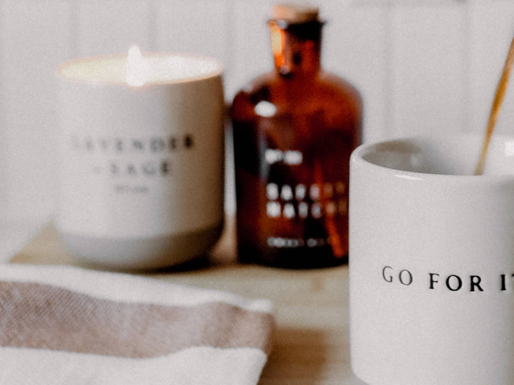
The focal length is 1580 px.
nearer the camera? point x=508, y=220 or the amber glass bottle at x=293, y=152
point x=508, y=220

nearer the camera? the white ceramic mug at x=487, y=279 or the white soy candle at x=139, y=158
white ceramic mug

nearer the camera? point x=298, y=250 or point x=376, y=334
point x=376, y=334

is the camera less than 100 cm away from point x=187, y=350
yes

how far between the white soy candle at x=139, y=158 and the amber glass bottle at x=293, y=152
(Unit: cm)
7.1

